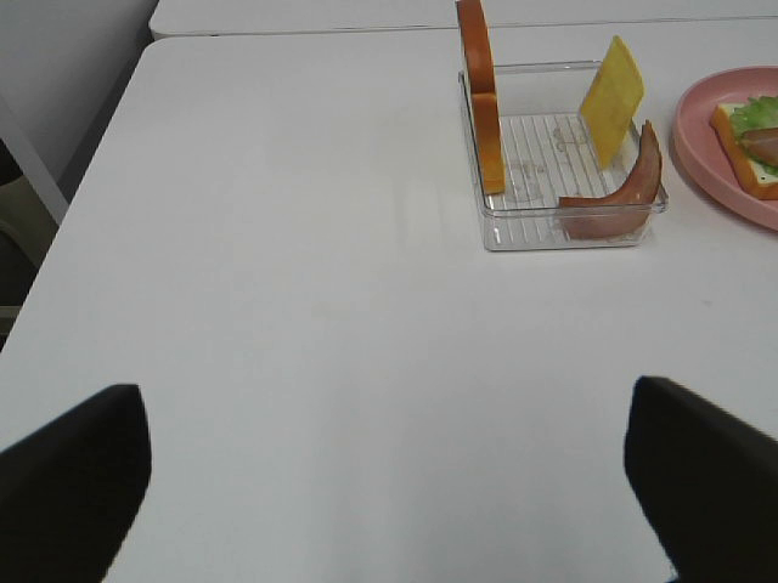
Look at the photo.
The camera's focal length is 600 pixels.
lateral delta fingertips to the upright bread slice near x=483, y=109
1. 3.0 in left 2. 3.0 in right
2
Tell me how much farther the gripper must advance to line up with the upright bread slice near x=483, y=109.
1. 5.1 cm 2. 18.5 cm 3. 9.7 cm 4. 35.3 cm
4
